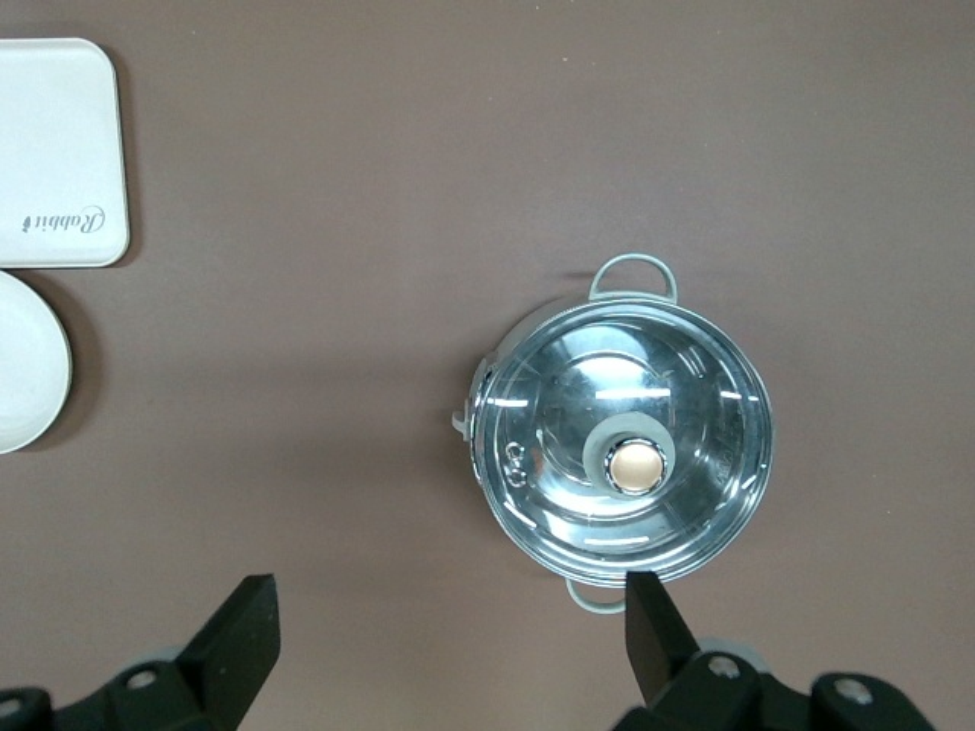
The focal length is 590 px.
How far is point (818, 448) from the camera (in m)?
0.60
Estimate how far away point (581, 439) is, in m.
0.58
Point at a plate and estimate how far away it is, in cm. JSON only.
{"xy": [23, 366], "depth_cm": 61.1}
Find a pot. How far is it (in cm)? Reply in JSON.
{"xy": [623, 457], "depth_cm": 43.2}
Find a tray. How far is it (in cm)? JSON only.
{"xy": [54, 154], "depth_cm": 58.9}
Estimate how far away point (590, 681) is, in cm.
64.2
